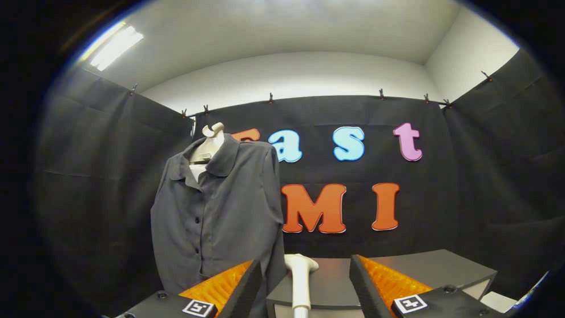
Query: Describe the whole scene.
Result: A wide-angle view shows a room corner lined with black curtains held up by clips, with white walls and a ceiling light above. A dark grey shirt hangs on the left, and large red, blue and pink letters are on the curtain behind it. A grey surface stands below the letters, and two gripper fingers with orange parts and black-and-white markers reach in from the bottom edge.
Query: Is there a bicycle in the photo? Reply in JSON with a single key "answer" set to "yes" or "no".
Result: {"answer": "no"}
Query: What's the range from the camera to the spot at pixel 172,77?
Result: 2611mm
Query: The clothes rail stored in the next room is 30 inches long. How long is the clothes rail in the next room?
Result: 30 inches
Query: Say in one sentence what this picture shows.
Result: A dark grey button-up shirt hangs on a light-coloured hanger in front of black curtains with colourful letters on them, seen from above a gripper.
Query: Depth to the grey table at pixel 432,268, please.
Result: 304mm
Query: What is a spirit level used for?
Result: It is used to check whether a surface is level or upright.
